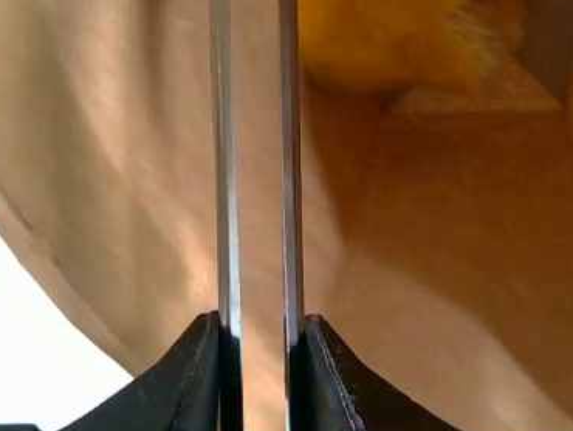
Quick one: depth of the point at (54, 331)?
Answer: 25.3 cm
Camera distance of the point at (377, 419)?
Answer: 8.3 cm
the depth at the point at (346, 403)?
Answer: 9.0 cm
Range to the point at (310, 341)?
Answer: 12.5 cm
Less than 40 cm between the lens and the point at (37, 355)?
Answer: Yes
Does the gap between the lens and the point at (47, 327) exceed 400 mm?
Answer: No
